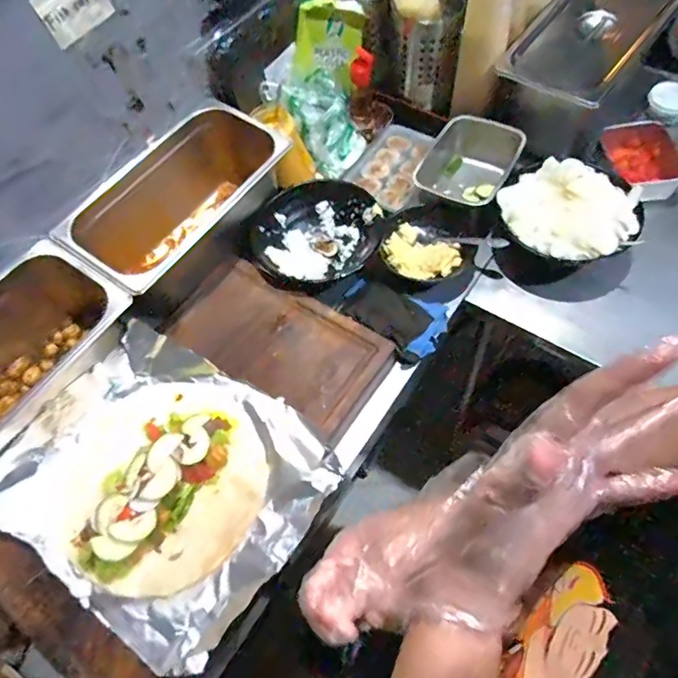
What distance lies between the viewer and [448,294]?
28.20 inches

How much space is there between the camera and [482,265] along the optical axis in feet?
2.391

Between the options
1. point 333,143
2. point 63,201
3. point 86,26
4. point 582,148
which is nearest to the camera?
point 86,26

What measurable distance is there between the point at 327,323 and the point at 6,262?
16.39 inches

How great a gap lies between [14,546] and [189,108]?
61.4cm

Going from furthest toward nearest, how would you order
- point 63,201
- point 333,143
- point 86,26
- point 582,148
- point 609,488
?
point 333,143 > point 582,148 > point 63,201 > point 86,26 > point 609,488

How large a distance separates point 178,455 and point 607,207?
25.65 inches

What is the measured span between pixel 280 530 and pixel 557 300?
49.3 cm

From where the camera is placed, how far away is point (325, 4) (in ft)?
2.533

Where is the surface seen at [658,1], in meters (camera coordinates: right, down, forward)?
(0.577, -0.609, 0.864)

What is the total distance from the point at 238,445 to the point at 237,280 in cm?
24.4

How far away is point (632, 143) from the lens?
754 millimetres

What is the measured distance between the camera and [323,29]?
78.8cm

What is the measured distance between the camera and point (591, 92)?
2.895 ft

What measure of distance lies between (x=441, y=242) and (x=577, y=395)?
0.531m

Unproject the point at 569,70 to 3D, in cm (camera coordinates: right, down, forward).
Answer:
(41.5, -48.2, 86.8)

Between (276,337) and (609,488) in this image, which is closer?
(609,488)

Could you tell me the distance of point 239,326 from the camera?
687 millimetres

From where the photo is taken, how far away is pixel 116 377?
66.8cm

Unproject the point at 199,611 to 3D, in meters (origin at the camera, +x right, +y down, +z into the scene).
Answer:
(-0.146, 0.285, 0.527)

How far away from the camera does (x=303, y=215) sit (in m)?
0.788

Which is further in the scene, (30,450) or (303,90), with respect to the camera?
(303,90)

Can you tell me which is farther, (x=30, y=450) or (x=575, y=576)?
(x=30, y=450)
